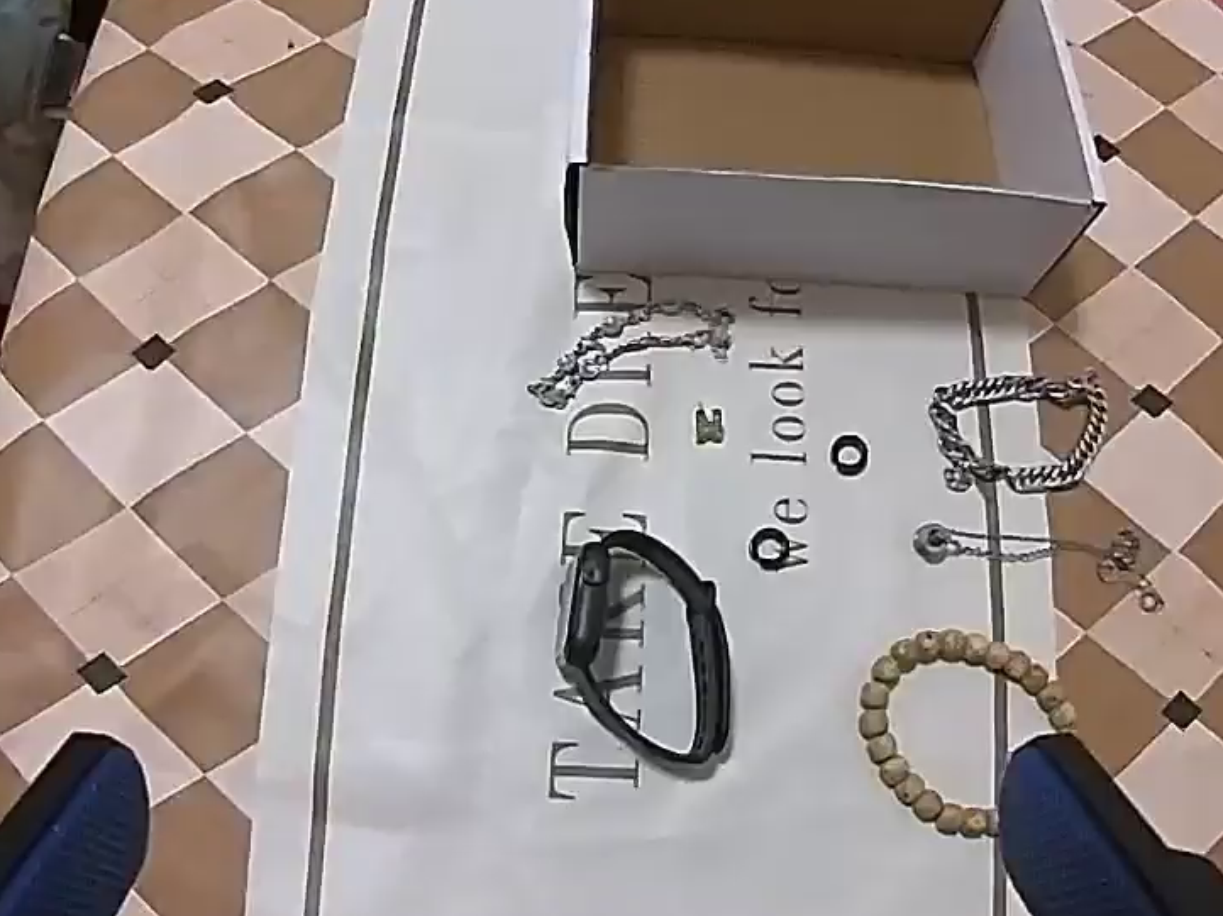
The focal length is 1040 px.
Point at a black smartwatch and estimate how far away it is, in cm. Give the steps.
Location: (592, 574)
Opposite edges: (559, 650), (729, 650)
Apparent span = 729 - 559 = 170 px
True span ≈ 5.4 cm
Depth = focal length · true span / apparent span = 1040 · 5.4 / 170 = 33.0 cm
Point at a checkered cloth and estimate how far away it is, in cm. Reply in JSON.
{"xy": [139, 413], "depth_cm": 35.8}
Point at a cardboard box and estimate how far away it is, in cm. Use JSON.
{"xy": [798, 100], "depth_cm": 40.2}
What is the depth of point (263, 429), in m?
0.356
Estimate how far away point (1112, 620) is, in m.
0.331
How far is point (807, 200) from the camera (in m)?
0.322
